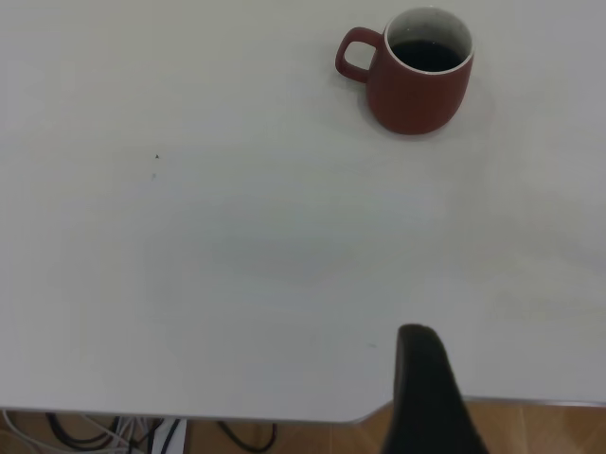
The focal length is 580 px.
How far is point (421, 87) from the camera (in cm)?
49.4
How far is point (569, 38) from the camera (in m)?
0.632
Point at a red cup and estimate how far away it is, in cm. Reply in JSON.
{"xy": [417, 90], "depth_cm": 49.7}
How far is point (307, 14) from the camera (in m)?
0.638
